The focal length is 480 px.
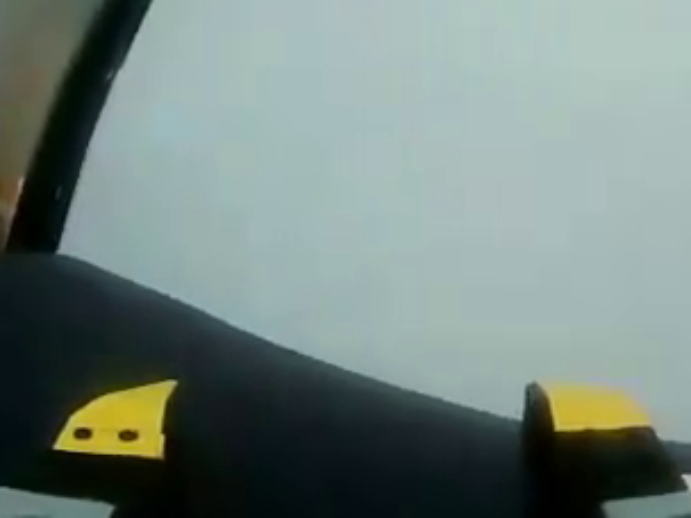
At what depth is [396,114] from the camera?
0.565 metres

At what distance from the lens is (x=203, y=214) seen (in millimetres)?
589

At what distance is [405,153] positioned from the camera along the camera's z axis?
0.564 m

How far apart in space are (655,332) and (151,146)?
2.342ft

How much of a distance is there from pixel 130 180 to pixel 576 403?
619 mm

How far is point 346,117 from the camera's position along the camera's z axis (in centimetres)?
57.1

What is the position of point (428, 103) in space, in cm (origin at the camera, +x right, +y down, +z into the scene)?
(10.1, -18.9, 56.1)

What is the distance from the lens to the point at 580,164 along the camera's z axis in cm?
54.3

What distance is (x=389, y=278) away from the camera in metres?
0.568

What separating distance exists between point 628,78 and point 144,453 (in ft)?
2.202

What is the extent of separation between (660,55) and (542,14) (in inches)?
7.41

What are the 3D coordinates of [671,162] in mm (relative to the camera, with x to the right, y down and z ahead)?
(437, -113, 529)

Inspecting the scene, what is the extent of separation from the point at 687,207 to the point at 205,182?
0.641 m

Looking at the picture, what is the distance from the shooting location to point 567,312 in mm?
548

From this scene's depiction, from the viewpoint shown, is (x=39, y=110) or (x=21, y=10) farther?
(x=39, y=110)

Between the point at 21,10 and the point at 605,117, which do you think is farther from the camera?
the point at 605,117

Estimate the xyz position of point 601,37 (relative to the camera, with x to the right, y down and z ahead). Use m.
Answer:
(0.349, -0.289, 0.535)

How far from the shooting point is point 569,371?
548 mm

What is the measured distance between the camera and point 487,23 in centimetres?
55.1

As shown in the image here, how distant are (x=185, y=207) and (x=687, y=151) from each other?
26.76 inches

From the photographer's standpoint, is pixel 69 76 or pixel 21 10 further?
pixel 69 76
